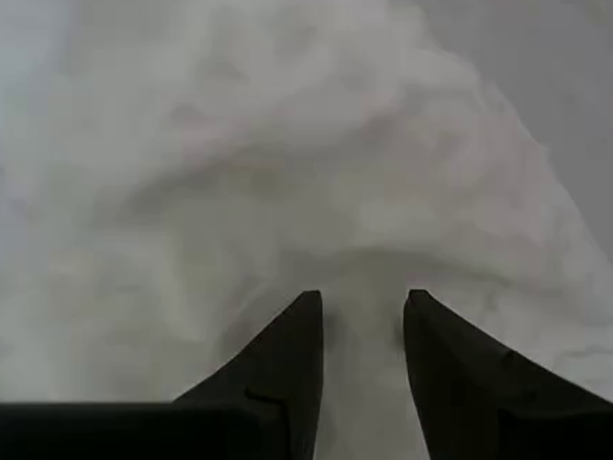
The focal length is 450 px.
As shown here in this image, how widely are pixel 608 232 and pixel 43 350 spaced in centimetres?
15.6

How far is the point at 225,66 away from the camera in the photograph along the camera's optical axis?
0.117 metres

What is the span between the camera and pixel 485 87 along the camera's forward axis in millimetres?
122

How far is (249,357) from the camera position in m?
0.070

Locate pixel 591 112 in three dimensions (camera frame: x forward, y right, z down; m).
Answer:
(0.124, 0.080, -0.033)

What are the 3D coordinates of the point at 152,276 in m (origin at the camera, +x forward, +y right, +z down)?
(0.117, -0.040, 0.012)

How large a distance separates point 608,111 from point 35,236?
0.157 metres

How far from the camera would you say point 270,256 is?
119mm

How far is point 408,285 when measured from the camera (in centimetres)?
12.2

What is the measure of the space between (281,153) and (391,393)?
2.80 inches

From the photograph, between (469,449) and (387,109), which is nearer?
(469,449)

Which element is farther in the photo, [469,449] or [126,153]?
[126,153]

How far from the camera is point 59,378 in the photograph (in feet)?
0.382

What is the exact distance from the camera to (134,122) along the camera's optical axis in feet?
0.381

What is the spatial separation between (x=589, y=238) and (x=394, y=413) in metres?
0.074

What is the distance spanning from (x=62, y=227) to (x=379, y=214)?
82mm

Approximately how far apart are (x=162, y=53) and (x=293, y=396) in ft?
0.307

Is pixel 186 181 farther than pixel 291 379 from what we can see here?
Yes

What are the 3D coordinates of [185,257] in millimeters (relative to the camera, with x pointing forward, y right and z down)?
(118, -31, 7)

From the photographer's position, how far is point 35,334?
116mm

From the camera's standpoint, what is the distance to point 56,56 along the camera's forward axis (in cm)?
11.4
